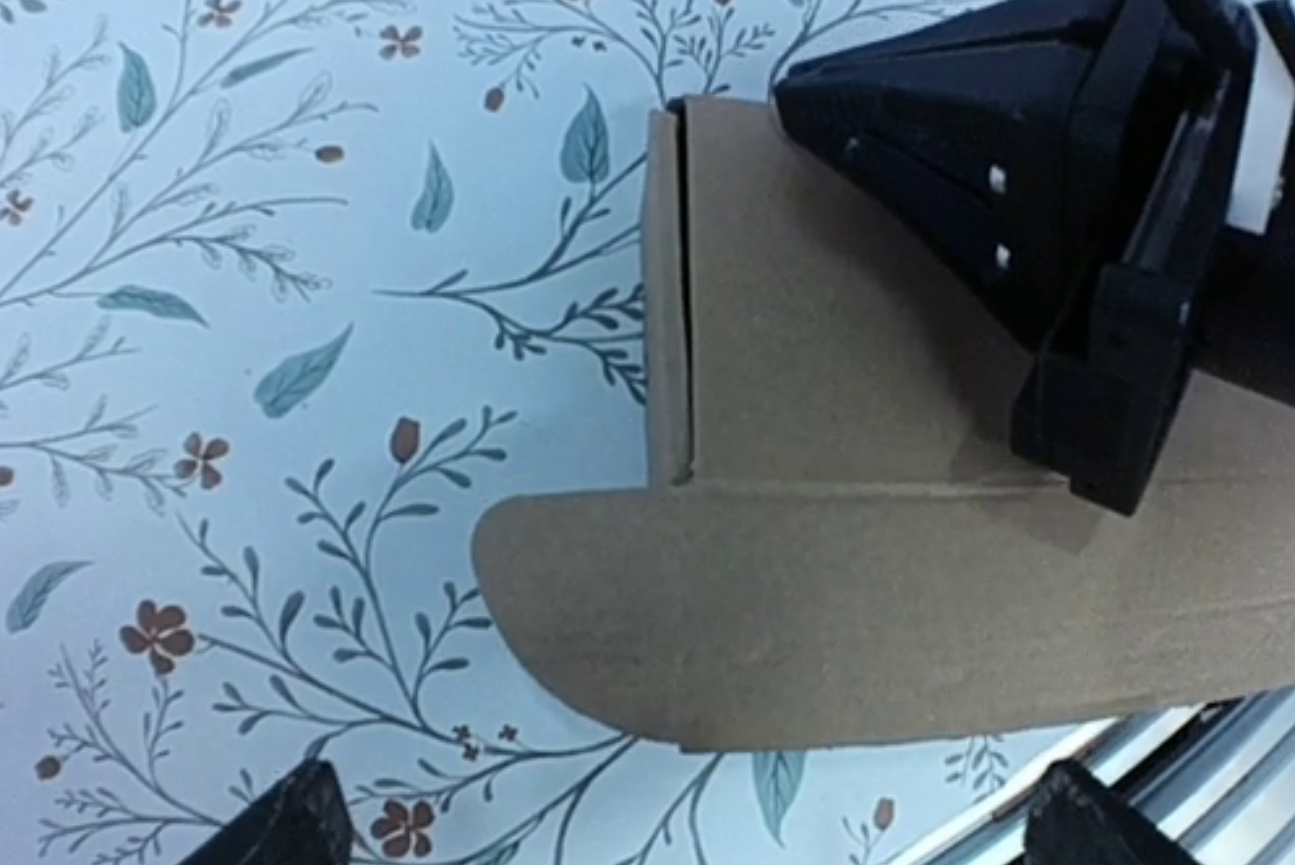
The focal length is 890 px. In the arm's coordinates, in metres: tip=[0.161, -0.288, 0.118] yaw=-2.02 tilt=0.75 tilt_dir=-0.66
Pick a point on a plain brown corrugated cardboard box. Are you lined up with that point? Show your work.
Plain brown corrugated cardboard box: at (836, 571)
Going straight down, the gripper lands at: (597, 718)
Error right in the image: about 0.037 m
Error up in the image: about 0.033 m
Image right, in the arm's axes = (cos(yaw), sin(yaw)) = (cos(-2.02), sin(-2.02)) = (-0.434, -0.901)
Image up, in the arm's axes = (-sin(yaw), cos(yaw)) = (0.901, -0.434)
Move = error right * image right + error up * image up = 0.037 * (-0.434, -0.901) + 0.033 * (0.901, -0.434) = (0.014, -0.048) m
New position = tip + move = (0.161, -0.288) + (0.014, -0.048) = (0.175, -0.336) m
Length of the move = sqrt(0.014^2 + (-0.048)^2) = 0.050 m
Lined up (within 0.02 m)? 0.050 >= 0.02, so no
